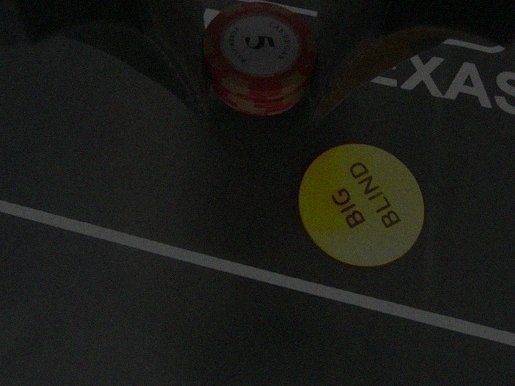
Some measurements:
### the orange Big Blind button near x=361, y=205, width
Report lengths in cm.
4.9

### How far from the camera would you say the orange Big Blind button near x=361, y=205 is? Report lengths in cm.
14.2

